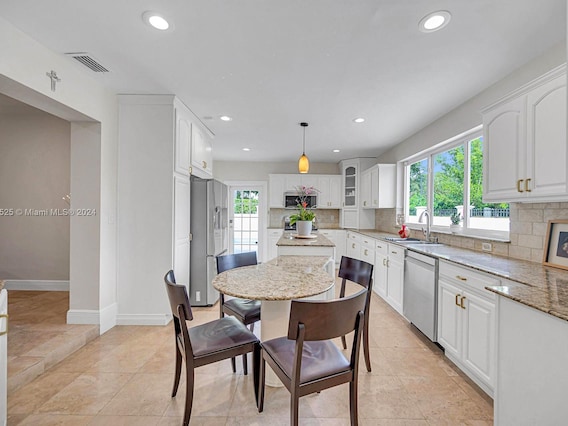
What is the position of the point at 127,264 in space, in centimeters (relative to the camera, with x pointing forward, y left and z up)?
(310, 171, -56)

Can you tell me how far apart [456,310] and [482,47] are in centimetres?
197

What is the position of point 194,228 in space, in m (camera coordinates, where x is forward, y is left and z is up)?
(3.71, 1.17, -0.20)

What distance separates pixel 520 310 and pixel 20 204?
17.7ft

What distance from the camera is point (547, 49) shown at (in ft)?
6.60

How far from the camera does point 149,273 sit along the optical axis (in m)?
3.10

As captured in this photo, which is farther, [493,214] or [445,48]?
[493,214]

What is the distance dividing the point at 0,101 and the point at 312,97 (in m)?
3.53

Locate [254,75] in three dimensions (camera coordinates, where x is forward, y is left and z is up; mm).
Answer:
(2524, 263, 1233)

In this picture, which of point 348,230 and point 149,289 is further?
point 348,230

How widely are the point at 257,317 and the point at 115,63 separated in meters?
2.42

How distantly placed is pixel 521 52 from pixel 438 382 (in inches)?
100

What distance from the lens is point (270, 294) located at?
1.53 m

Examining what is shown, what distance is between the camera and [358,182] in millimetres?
6047

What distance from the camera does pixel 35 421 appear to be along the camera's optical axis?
1.70 metres

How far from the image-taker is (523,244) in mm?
2326

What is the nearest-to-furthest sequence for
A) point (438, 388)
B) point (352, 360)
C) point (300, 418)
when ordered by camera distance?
point (352, 360) → point (300, 418) → point (438, 388)

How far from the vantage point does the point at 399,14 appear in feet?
5.56

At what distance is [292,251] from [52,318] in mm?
2592

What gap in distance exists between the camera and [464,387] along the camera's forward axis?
204 centimetres

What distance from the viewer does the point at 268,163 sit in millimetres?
6717

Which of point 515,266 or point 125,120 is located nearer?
point 515,266

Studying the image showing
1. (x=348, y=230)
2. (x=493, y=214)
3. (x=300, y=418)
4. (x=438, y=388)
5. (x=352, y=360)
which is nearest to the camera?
(x=352, y=360)
